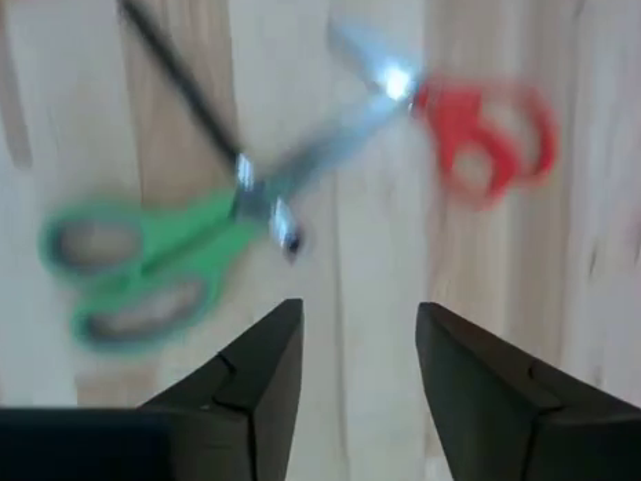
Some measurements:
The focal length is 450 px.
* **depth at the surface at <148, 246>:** 8.0 in
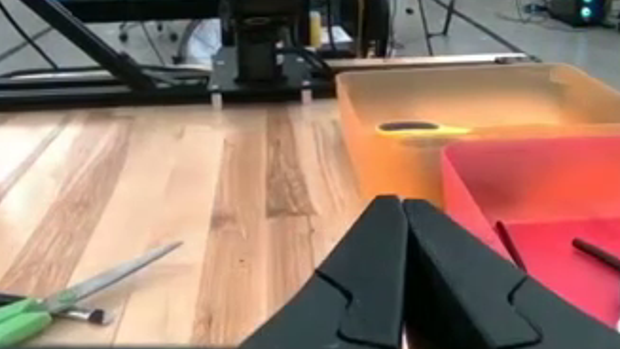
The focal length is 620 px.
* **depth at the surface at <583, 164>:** 18.1 in
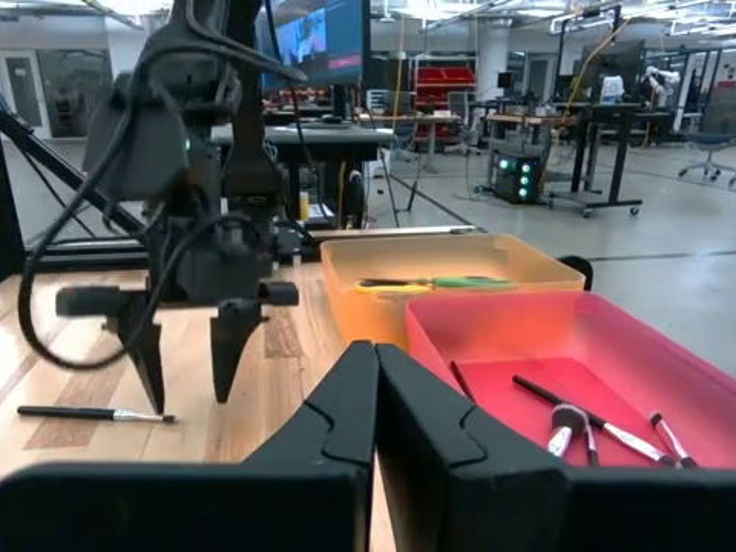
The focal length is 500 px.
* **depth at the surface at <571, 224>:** 166.5 in
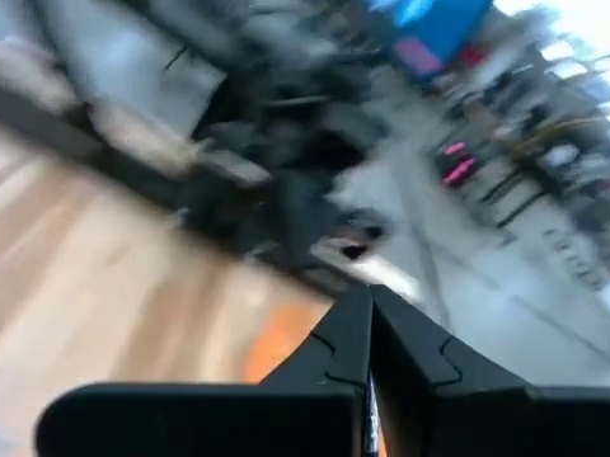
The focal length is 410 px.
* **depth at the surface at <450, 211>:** 160.2 in
